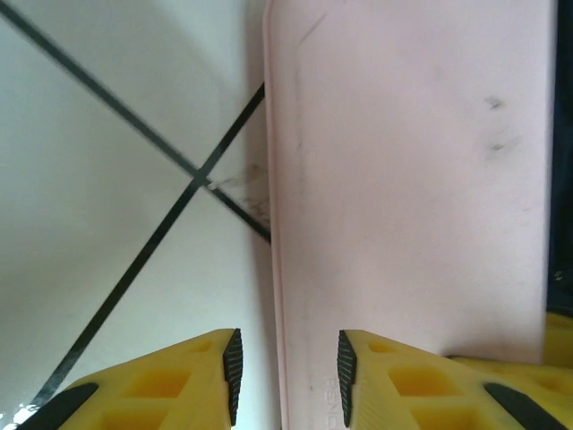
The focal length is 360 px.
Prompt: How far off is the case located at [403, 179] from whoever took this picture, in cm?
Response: about 10.4 cm

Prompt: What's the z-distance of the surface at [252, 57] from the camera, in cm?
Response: about 13.5 cm

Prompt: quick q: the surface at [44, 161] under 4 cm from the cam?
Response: no

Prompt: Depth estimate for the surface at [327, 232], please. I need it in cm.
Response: about 10.9 cm

